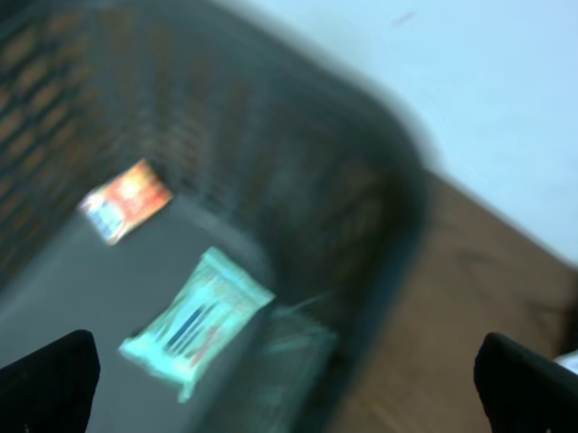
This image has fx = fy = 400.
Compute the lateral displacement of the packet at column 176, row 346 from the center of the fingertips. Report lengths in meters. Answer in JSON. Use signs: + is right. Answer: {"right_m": -0.106}
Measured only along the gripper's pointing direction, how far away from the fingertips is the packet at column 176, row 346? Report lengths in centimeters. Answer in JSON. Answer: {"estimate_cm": 22.3}
